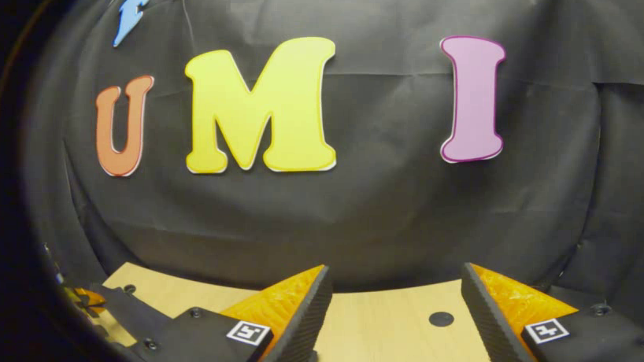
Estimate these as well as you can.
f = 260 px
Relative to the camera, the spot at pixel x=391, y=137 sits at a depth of 0.474 m.
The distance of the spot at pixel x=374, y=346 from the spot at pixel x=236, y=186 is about 0.465 m.
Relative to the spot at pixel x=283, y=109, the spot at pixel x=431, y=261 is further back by 0.081 m.
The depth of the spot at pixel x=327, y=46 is 0.451 m.
